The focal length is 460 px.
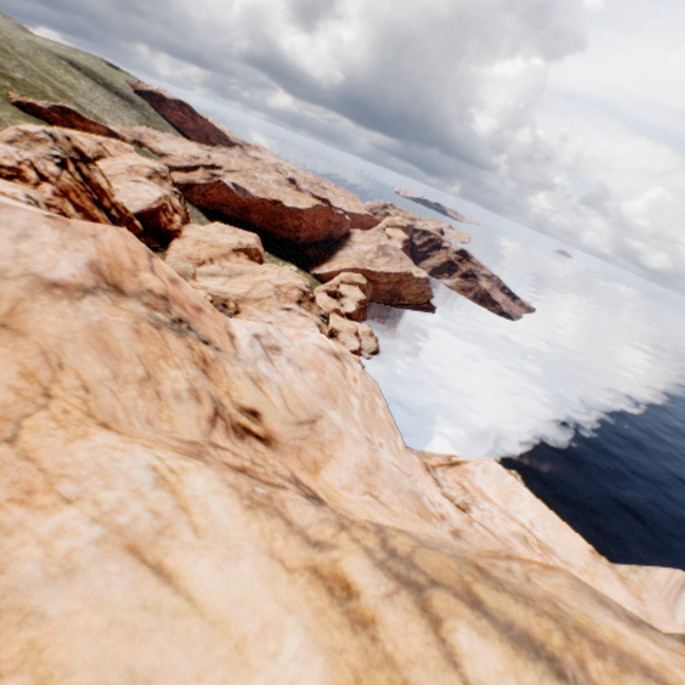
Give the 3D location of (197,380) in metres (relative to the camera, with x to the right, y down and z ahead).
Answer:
(-2.73, 0.68, 8.67)

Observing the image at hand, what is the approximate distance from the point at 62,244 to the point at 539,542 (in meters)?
14.3

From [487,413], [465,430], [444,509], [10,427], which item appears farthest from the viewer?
[487,413]

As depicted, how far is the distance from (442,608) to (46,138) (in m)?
50.5

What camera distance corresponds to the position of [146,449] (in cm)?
617

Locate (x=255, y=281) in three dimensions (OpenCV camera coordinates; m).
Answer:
(-9.75, -7.01, 50.97)

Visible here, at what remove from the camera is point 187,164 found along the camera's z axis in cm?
7745

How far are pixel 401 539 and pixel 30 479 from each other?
14.9 feet

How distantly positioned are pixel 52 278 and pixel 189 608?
5.55 m

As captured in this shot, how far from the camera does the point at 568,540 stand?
47.5 ft

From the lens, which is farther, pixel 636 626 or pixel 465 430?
pixel 465 430

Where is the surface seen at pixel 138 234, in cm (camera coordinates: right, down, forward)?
(-2208, -1184, 4858)

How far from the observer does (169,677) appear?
4.00 metres

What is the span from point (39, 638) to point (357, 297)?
229ft

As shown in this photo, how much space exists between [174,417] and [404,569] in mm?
4162

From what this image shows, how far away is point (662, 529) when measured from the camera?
54269mm

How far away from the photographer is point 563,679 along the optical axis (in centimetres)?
492

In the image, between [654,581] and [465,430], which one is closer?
[654,581]

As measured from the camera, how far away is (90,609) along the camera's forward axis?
4135mm

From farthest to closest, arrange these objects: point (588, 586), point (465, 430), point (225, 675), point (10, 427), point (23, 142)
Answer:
1. point (465, 430)
2. point (23, 142)
3. point (588, 586)
4. point (10, 427)
5. point (225, 675)

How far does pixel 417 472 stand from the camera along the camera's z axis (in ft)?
52.4

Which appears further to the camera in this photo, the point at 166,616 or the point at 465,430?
the point at 465,430

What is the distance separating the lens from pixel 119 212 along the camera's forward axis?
4618 centimetres
